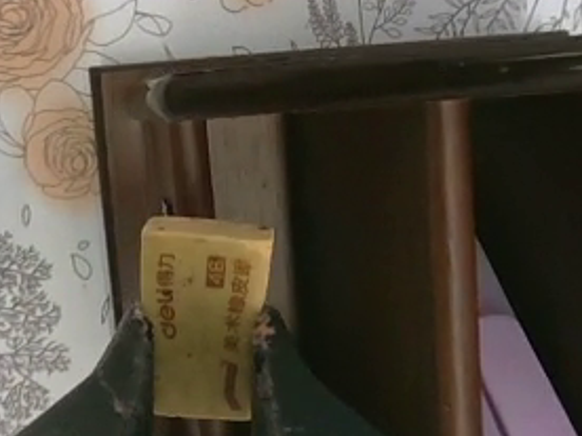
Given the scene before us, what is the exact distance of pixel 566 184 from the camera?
7.04 inches

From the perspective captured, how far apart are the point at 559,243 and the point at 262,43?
110mm

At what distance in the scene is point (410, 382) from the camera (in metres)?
0.171

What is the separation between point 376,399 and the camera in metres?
0.190

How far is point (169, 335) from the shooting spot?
140 millimetres

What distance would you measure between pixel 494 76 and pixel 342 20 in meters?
0.122

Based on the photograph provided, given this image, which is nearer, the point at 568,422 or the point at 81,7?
the point at 568,422

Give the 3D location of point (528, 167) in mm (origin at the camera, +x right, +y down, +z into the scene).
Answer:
(52, -11, 189)

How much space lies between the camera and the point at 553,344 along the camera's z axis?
19.2cm

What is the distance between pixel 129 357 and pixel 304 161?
0.110 meters

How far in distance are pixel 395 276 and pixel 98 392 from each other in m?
0.083

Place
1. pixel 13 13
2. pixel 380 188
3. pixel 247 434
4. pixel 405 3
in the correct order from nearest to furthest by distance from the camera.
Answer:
pixel 380 188, pixel 247 434, pixel 13 13, pixel 405 3

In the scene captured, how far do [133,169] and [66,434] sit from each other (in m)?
0.141

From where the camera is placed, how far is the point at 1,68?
22.8cm

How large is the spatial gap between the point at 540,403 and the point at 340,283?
0.052 m

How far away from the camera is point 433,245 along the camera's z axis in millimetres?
155

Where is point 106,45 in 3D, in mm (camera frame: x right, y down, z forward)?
(-54, -50, 236)

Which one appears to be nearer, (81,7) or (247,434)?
(247,434)

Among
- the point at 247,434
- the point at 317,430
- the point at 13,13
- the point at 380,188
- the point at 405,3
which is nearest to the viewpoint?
the point at 317,430

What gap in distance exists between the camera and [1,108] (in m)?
0.230

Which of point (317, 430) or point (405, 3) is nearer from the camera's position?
point (317, 430)

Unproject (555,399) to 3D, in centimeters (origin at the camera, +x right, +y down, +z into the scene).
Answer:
(5.6, 3.8, 18.1)

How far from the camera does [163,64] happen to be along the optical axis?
0.229m
